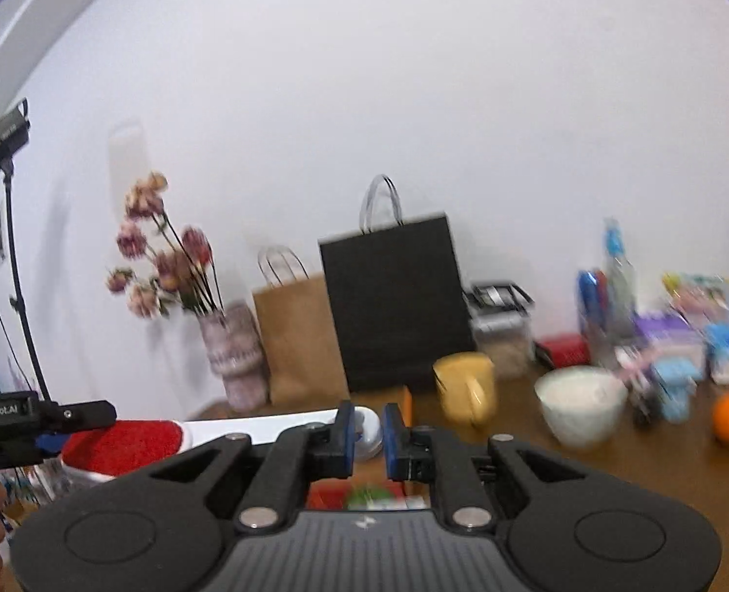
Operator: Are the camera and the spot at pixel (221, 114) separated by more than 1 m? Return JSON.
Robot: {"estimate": false}
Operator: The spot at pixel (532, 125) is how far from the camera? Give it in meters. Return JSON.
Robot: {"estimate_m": 0.628}
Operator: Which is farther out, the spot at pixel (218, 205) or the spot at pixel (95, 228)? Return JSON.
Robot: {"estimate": "spot at pixel (95, 228)"}
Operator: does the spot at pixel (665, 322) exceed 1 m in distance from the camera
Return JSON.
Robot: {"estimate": false}
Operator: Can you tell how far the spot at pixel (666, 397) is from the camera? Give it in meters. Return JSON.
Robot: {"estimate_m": 0.339}
